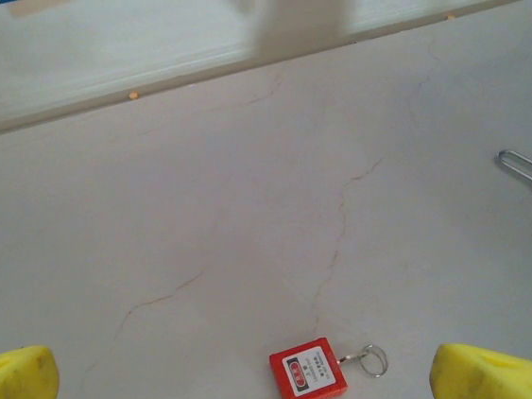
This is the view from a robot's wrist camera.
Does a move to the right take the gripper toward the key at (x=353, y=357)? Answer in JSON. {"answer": true}
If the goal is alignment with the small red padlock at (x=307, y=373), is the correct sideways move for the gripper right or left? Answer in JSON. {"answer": "right"}
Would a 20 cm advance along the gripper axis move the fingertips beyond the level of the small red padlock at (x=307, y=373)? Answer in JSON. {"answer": true}
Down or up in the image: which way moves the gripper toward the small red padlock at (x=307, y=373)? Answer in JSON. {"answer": "down"}
